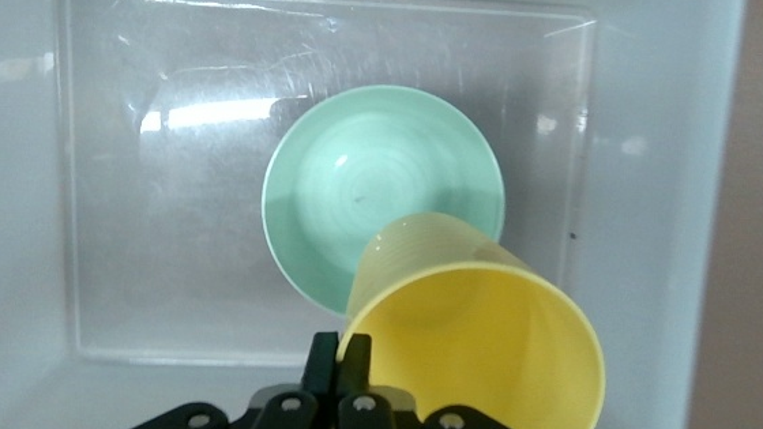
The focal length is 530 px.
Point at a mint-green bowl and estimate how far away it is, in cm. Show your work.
Position in the image: (371, 180)
Edges: (266, 240), (482, 135)
Apparent size = √((482 − 266)² + (240 − 135)²) = 240 px
True size ≈ 13.1 cm
Distance = focal length × true size / apparent size = 530 × 13.1 / 240 = 28.9 cm
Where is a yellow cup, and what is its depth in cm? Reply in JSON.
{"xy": [477, 343], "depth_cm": 22.2}
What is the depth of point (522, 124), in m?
0.305
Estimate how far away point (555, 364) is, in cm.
17.9
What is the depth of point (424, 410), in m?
0.198
